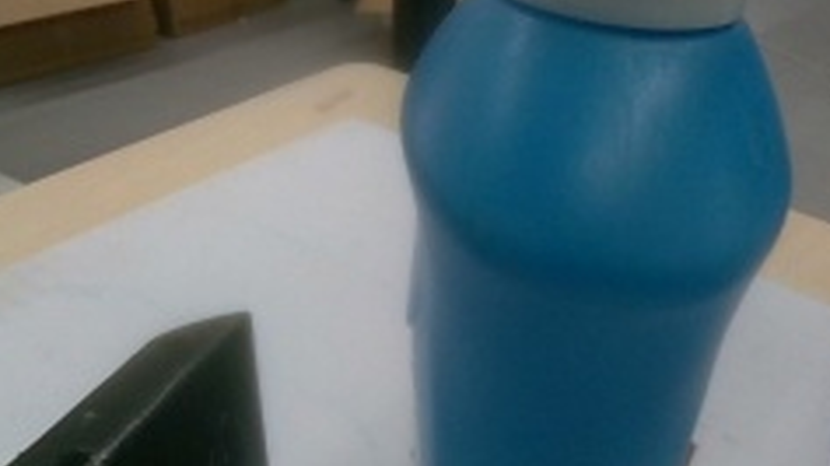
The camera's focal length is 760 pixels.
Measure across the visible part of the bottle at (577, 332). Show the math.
Actual span ≈ 4.2 cm
Opposite edges: (413, 331), (721, 333)
Span in pixels = √((721 - 413)² + (333 - 331)²) = 308 px
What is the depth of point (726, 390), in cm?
30.4
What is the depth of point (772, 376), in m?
0.313
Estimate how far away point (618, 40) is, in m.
0.083
